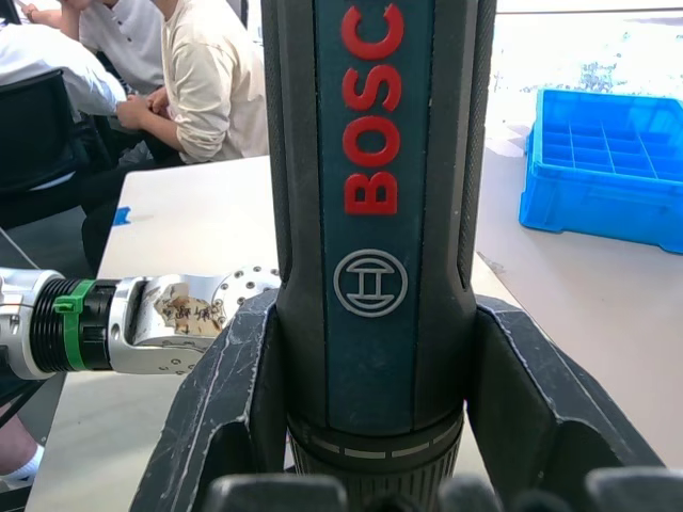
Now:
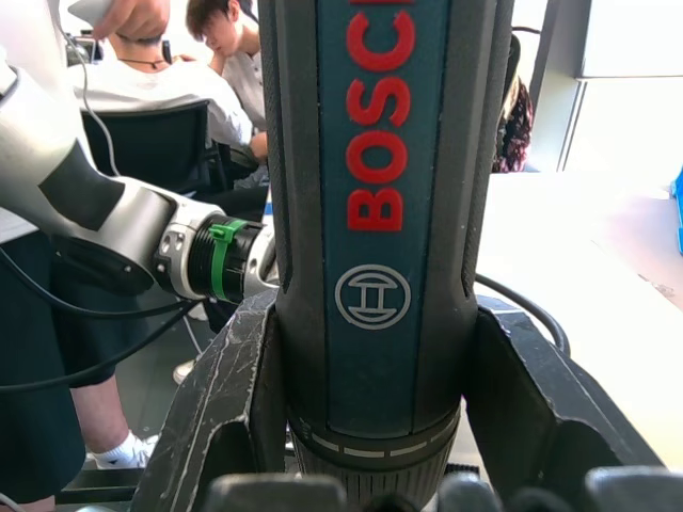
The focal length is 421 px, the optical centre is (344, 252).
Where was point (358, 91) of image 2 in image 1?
moved
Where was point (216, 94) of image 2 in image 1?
[71, 60]
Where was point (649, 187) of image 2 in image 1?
[509, 142]
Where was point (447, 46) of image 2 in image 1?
on the gripper
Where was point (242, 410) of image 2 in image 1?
on the gripper
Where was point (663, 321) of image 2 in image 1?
hidden
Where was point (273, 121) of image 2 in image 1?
on the gripper
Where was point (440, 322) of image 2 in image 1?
on the gripper
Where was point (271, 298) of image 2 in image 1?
on the gripper
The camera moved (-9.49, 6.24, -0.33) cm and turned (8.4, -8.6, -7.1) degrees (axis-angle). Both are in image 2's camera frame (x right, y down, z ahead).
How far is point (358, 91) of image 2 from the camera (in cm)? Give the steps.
Match in image 1: it moved, so can't triangulate
Depth by eye: about 5.7 cm
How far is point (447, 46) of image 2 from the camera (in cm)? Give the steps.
Match in image 1: it moves with the camera, so can't triangulate
Depth by eye: about 5.6 cm
